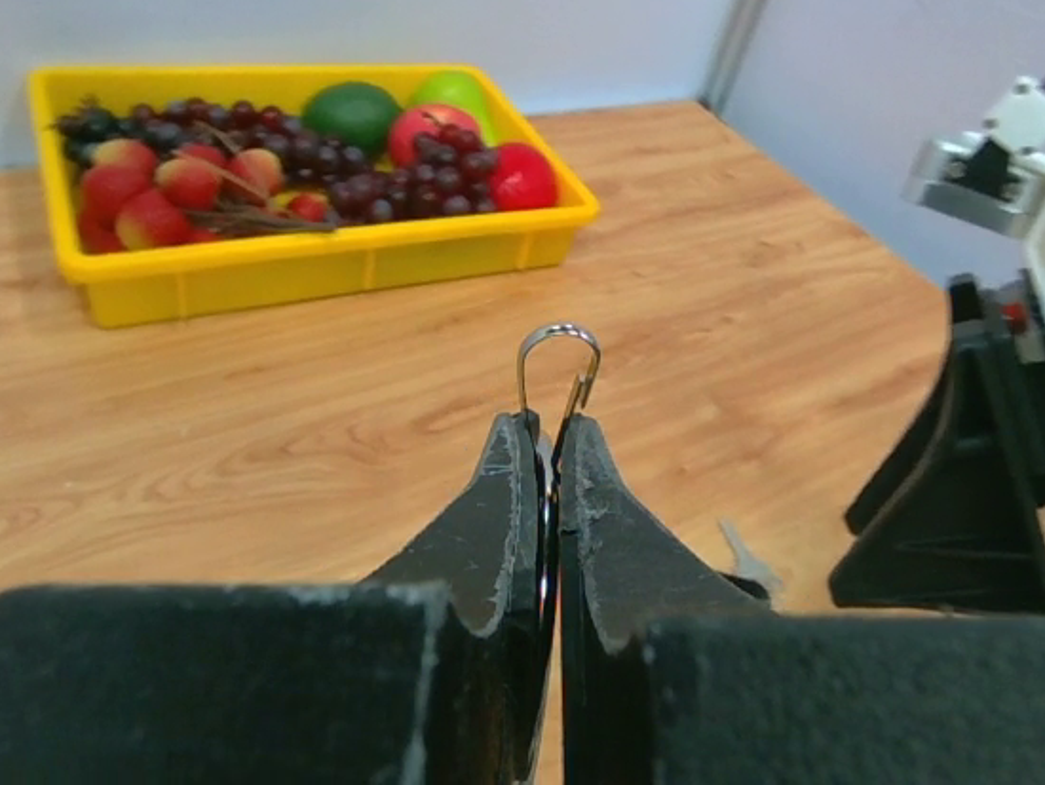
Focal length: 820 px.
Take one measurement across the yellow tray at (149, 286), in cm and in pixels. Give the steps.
True size ~ 37.2 cm
Edges: (46, 201), (539, 138)
Apparent size = sqrt((539 - 46)**2 + (201 - 138)**2) = 497 px
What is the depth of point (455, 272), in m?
0.624
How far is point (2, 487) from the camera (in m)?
0.419
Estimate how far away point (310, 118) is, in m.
0.684
